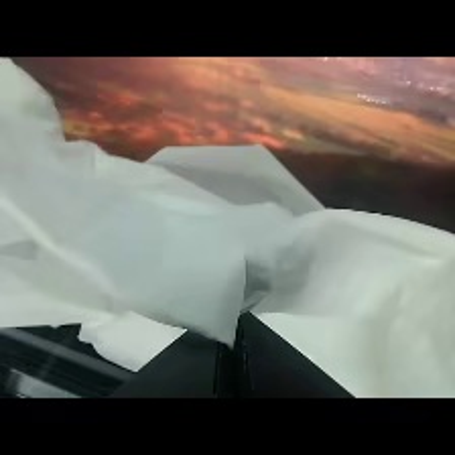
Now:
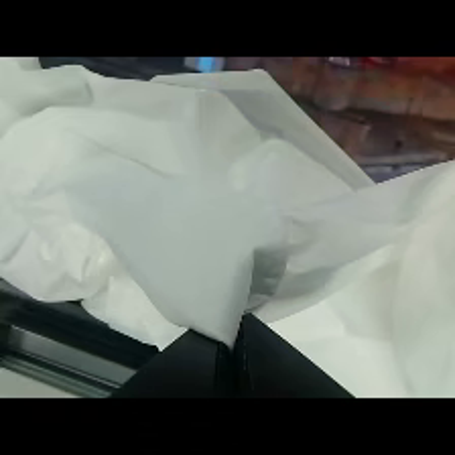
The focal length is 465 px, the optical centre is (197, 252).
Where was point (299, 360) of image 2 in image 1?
on the gripper
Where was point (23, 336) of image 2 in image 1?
[19, 380]
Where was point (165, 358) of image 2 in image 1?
on the gripper
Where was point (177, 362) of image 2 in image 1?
on the gripper
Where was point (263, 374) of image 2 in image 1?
on the gripper
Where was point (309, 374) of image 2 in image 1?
on the gripper
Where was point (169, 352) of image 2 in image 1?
on the gripper
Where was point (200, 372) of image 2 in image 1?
on the gripper
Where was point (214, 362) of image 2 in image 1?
on the gripper
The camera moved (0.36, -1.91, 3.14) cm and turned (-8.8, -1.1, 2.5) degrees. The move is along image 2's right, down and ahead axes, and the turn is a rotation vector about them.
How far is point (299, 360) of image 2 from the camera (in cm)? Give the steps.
Match in image 1: it moves with the camera, so can't triangulate
Depth by eye ≈ 12.0 cm
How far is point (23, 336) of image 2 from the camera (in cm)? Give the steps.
Match in image 1: (19, 380)
Lens distortion: small
With the camera's turn undone = (19, 380) rotated by (8.8, 1.1, -2.5) degrees = (38, 312)
Parallax in y = 312 - 336 = -24 px
Pixels from centre = 312 - 252 = 60 px
Depth = (focal length · move down - pixels from centre · move ahead) / parallax = (465 · (-1.91) - 60 · 3.14) / (-24) = (-888.15 - 188.4) / (-24) = -1076.55 / (-24) = 44.9 cm
